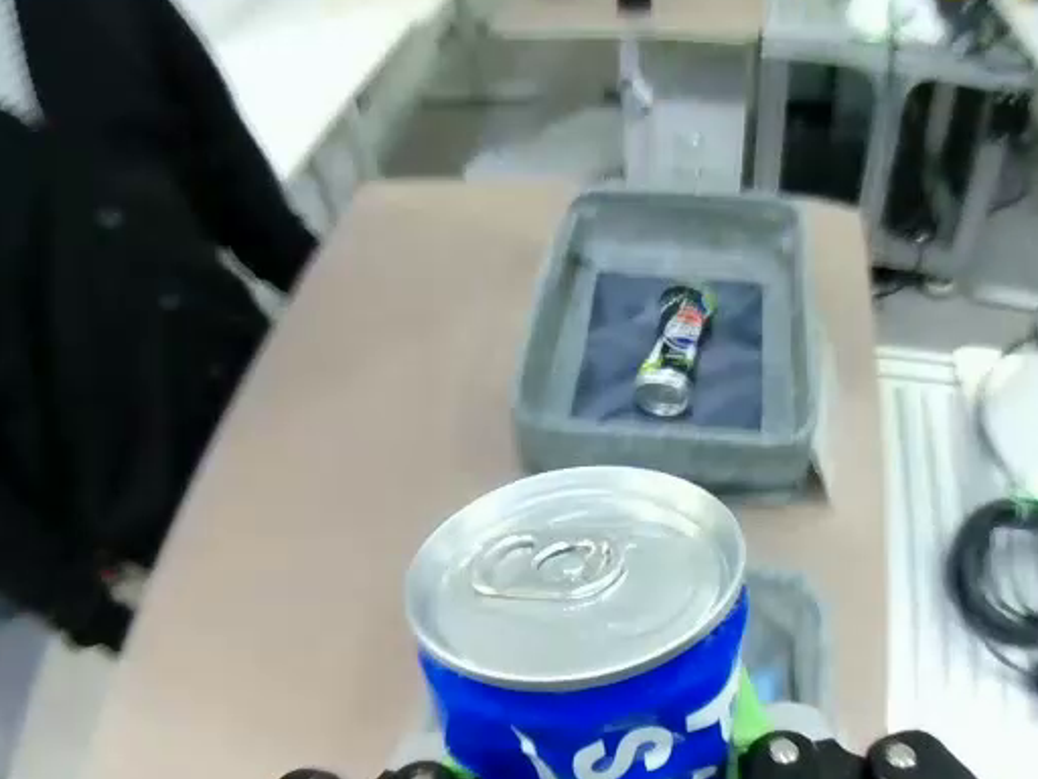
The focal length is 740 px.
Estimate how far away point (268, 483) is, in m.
0.607
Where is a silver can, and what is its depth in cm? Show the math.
Location: (572, 579)
Opposite edges: (409, 612), (743, 545)
Size in pixels = sqrt((743 - 409)^2 + (612 - 545)^2) = 341 px
Physical size: about 5.2 cm
Depth = focal length * physical size / size in pixels = 740 * 5.2 / 341 = 11.3 cm
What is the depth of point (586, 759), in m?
0.099
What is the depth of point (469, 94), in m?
2.620
